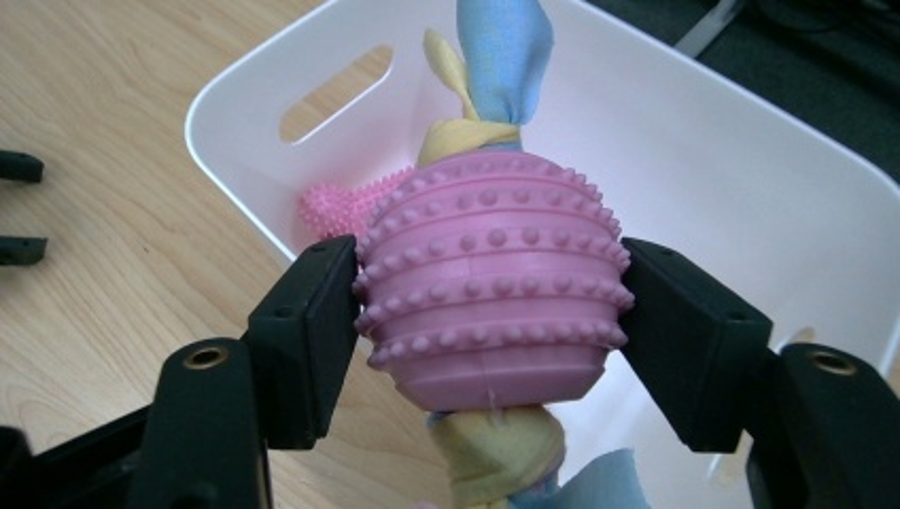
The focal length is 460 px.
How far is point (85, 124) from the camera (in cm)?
36.5
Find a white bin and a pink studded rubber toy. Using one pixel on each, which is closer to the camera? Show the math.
White bin: pixel (729, 185), depth ≈ 23.0 cm
Pink studded rubber toy: pixel (491, 291), depth ≈ 7.4 cm
Compare the depths: 7.4 < 23.0
Closer to the camera: pink studded rubber toy
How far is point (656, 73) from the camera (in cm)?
22.0
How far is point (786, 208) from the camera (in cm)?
21.6
